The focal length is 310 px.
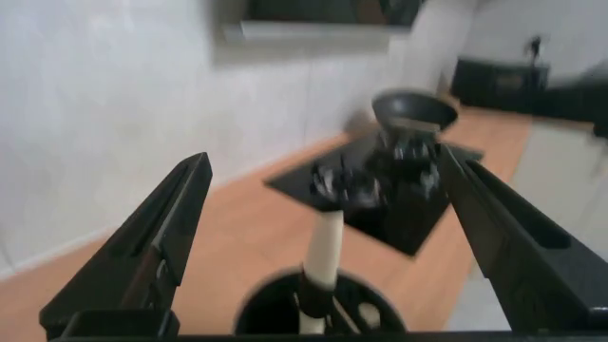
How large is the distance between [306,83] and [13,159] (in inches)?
29.76

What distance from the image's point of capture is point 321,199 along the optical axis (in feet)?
2.74

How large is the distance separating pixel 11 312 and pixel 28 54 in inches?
15.23

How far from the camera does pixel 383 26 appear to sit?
0.96 metres

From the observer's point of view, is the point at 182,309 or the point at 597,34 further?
the point at 597,34

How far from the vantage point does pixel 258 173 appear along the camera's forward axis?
949 millimetres

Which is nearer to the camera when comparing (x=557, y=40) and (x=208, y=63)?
(x=208, y=63)

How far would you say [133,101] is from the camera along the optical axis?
605 mm

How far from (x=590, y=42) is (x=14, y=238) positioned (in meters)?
2.49

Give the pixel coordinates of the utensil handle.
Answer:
(323, 249)

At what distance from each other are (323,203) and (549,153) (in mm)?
1428

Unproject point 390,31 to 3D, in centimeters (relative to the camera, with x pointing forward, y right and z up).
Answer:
(101.7, 28.7, 47.3)

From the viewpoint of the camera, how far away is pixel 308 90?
102.9 centimetres

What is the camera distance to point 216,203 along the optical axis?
0.77 meters

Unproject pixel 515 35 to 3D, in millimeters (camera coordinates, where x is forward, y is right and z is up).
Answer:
(1849, 1281, 842)

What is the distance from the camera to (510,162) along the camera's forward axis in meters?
1.06

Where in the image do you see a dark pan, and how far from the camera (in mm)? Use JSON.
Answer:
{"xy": [412, 108], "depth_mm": 1144}

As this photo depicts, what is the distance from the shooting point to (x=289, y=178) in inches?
36.68

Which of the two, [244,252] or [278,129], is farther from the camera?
[278,129]
